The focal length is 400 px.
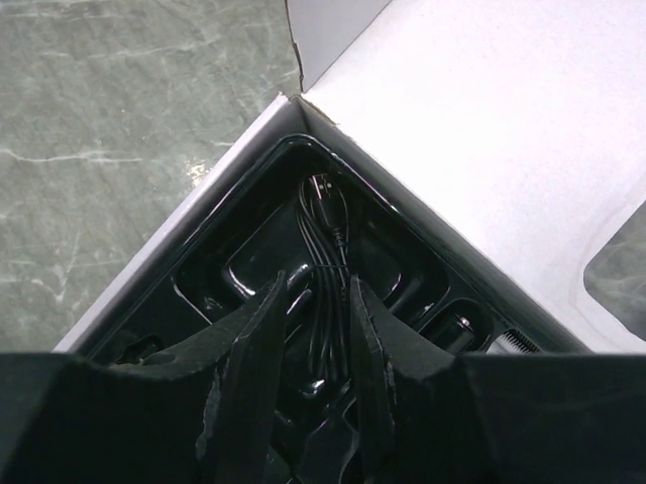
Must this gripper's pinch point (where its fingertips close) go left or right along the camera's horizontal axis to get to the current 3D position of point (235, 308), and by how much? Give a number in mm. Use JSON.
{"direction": "left", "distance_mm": 47}

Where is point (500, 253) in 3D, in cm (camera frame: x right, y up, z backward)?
(7.2, -0.6, -16.9)

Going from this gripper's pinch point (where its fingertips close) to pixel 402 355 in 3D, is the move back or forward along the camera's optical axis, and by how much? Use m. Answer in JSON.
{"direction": "back", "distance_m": 0.071}

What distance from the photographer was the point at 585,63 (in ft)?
0.563

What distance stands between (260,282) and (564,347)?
0.155 meters

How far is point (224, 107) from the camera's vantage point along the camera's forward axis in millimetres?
246

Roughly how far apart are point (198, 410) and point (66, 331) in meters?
0.251

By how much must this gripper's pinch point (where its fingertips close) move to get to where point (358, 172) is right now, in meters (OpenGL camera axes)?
(0.018, 0.050, -0.036)

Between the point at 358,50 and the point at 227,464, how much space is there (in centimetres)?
16.6

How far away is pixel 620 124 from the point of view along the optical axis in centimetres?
16.9

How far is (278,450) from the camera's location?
0.629 feet

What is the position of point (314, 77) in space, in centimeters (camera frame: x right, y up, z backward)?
(-0.7, 7.2, -17.4)

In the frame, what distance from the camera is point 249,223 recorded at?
0.216 meters

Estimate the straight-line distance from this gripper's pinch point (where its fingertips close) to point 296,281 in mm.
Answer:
76

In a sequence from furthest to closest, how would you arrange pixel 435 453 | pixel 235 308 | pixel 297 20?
pixel 235 308 → pixel 297 20 → pixel 435 453

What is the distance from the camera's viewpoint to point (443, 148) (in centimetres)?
17.3

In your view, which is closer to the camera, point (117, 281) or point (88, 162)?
point (117, 281)

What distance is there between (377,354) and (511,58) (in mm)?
156

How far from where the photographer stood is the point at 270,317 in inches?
4.24

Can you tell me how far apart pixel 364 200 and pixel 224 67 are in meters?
0.133

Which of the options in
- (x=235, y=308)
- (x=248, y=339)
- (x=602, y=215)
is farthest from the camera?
(x=235, y=308)

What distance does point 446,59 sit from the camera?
175 millimetres

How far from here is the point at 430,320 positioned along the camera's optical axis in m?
0.180

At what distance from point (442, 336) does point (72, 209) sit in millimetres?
237

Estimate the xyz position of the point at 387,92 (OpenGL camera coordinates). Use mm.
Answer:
(25, 66, -176)

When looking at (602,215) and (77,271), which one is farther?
(77,271)
